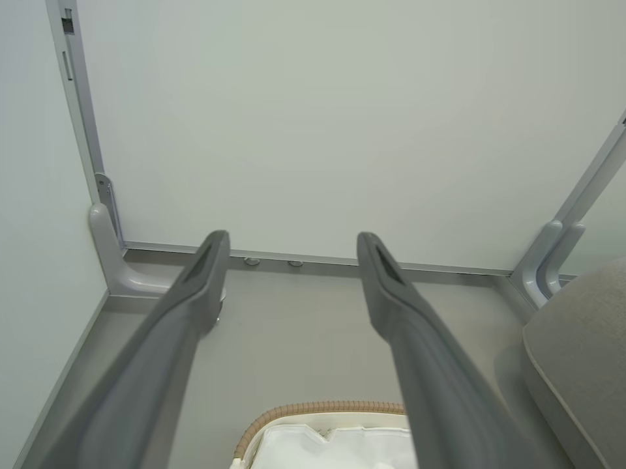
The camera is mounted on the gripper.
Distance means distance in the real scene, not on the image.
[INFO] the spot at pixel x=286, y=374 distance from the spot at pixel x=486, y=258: 56 centimeters.
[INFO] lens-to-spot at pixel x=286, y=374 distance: 59 centimeters.
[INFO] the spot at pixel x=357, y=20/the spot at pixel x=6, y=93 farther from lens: The spot at pixel x=357, y=20.
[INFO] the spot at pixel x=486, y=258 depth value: 81 centimeters.
